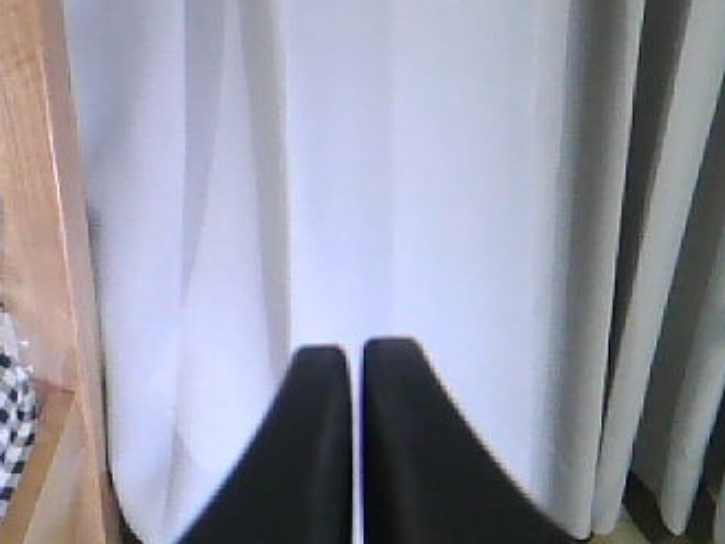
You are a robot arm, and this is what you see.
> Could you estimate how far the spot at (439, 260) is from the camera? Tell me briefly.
It's about 95.6 cm away.
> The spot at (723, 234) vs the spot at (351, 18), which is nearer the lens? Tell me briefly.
Pretty sure it's the spot at (351, 18).
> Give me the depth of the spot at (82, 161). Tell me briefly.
That's 91.1 cm.
